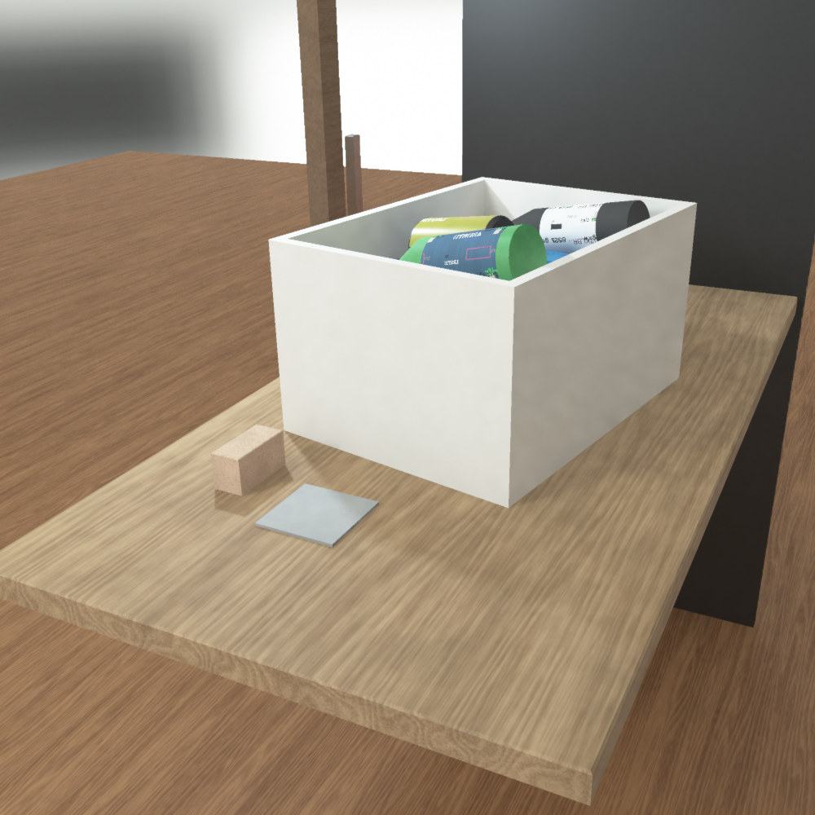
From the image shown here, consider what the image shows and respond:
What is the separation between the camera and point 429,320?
35.53 inches

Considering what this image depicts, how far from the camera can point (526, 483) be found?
0.938m

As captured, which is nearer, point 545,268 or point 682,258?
point 545,268

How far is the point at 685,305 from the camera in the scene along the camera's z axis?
1.165m

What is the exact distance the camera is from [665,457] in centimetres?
101.0

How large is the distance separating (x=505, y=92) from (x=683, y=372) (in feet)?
2.049

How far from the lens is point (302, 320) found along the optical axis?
101.0cm

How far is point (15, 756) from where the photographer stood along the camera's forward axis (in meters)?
1.492

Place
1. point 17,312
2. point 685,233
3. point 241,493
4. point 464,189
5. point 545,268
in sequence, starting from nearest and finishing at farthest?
1. point 545,268
2. point 241,493
3. point 685,233
4. point 464,189
5. point 17,312

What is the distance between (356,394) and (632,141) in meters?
0.780

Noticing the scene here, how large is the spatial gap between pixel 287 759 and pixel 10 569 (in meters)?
0.767

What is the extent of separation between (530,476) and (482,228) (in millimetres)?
280

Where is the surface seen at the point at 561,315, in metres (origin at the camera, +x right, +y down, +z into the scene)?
(0.146, -0.087, 0.913)

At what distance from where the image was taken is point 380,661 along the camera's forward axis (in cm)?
71.8

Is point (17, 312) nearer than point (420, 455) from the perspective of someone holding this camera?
No

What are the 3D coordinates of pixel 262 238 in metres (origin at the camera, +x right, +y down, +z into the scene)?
(-0.676, -0.786, 4.459)

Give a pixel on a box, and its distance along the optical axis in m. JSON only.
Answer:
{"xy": [248, 460], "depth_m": 0.949}

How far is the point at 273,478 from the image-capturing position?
3.230 feet
